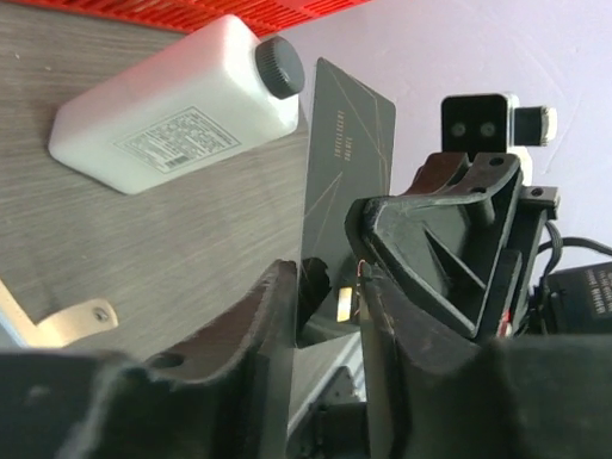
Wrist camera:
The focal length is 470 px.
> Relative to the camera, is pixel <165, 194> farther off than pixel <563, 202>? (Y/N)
N
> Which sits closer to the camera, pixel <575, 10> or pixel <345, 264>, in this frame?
Pixel <345, 264>
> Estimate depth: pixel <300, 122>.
69.9 cm
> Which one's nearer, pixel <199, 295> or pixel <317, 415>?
Pixel <199, 295>
